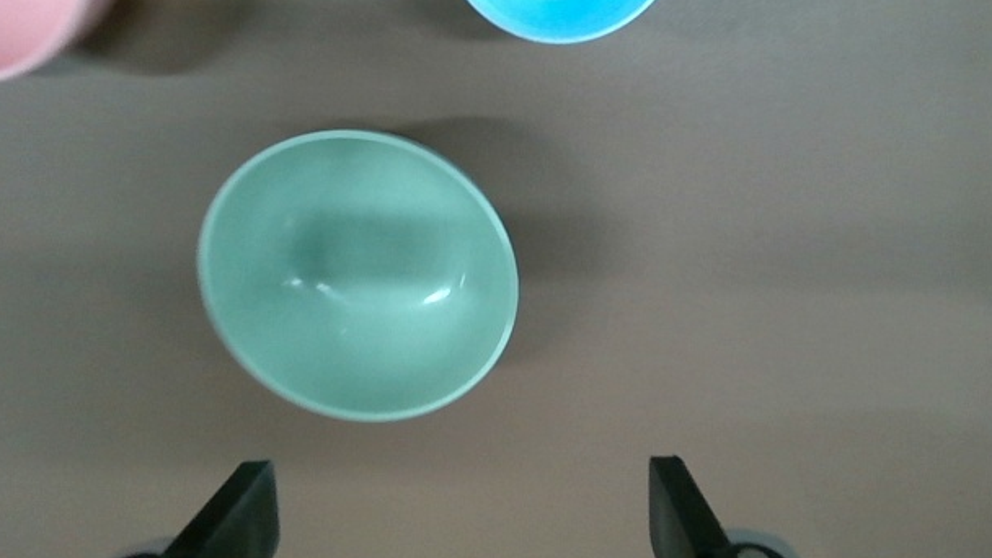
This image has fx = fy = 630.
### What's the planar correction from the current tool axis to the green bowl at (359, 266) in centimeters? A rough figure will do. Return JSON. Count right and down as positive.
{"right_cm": -6, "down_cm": -3}

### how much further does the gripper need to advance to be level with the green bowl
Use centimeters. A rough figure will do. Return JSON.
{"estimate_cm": 16}

